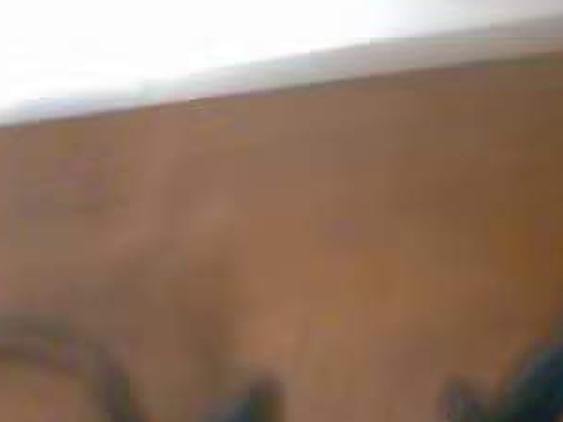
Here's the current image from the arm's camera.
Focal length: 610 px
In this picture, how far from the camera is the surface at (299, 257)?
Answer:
~22.9cm
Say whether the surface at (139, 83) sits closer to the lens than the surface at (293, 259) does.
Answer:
no
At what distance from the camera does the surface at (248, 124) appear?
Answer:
~27.3cm
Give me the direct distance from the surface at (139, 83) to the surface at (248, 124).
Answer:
~5.3cm
